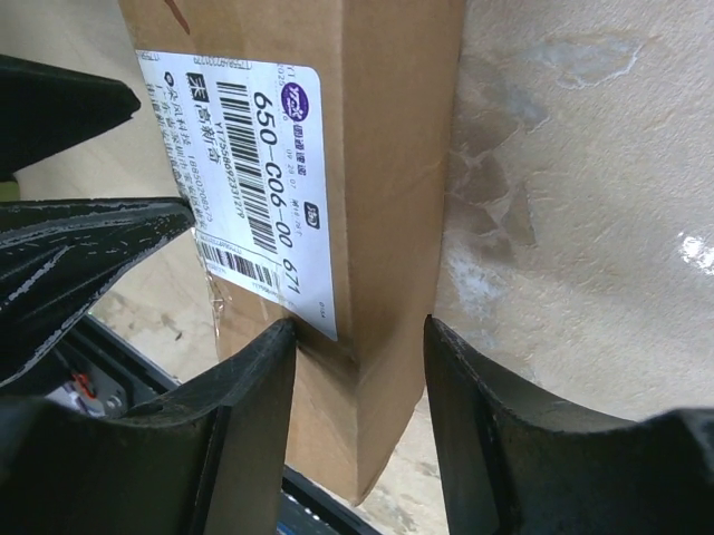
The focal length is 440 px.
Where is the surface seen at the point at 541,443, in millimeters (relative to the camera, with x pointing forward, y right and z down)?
(50, 20, 20)

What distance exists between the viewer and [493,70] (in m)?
0.14

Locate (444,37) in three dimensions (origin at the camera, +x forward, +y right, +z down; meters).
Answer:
(0.121, 0.022, -0.066)

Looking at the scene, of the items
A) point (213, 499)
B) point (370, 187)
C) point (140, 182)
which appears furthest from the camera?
point (140, 182)

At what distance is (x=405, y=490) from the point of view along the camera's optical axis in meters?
0.28

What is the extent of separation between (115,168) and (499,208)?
0.23m

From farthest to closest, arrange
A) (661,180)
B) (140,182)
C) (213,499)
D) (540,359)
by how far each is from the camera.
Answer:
(140,182) → (540,359) → (661,180) → (213,499)

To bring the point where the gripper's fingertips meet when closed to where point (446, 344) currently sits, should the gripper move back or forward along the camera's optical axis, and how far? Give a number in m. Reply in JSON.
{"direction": "back", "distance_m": 0.035}

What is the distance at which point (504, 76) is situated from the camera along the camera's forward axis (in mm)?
137

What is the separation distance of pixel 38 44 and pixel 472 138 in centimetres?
24.6

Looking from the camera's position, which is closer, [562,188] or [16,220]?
[16,220]

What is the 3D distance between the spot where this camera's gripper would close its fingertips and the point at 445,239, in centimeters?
5.3

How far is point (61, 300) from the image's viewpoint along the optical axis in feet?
0.45

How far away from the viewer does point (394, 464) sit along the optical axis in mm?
274

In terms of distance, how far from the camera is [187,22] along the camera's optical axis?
0.10 m

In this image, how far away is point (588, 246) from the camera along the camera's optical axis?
0.15 m

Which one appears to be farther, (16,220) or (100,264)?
(100,264)

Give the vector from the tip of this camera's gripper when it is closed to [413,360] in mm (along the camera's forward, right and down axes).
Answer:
(30, 21, 17)

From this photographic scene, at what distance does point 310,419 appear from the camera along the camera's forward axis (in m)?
0.16

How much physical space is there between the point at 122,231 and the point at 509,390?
116 millimetres

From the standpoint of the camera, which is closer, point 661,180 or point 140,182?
point 661,180

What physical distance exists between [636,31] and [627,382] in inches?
4.84

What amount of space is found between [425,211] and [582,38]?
6.6 centimetres

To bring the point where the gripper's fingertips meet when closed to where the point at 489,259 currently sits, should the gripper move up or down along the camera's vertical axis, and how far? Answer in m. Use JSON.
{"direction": "up", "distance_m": 0.024}

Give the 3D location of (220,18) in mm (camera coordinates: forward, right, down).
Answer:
(94, -32, -56)

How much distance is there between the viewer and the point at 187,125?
0.12 meters

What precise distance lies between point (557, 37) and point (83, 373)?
0.48 m
